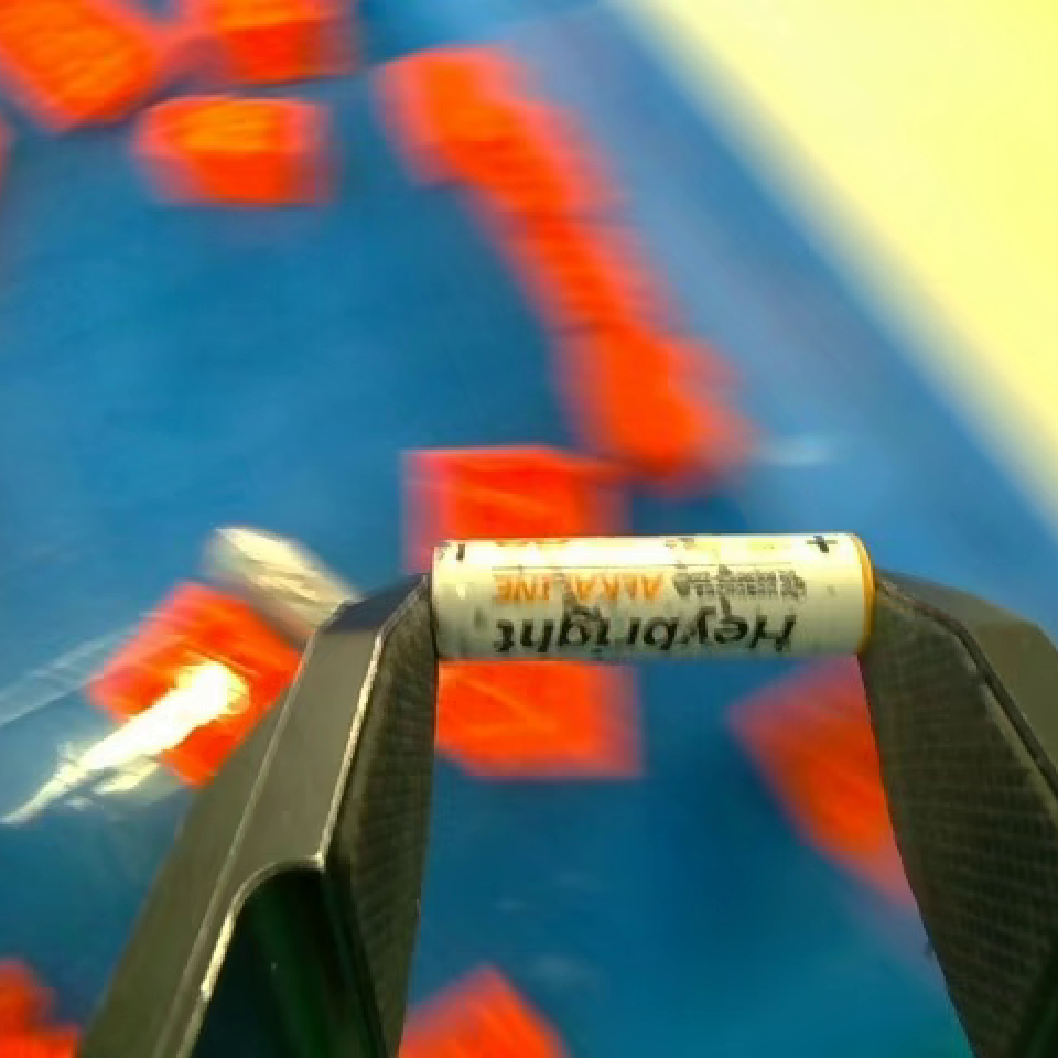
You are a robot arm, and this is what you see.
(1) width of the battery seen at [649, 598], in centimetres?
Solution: 1.3
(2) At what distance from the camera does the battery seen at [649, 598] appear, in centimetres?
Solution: 9.4
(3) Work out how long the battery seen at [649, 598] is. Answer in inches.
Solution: 1.9
